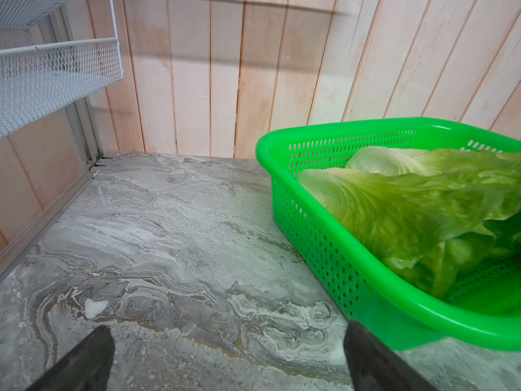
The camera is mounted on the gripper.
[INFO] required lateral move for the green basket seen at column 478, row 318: Right.
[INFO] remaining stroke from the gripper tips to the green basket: 1.8 centimeters.
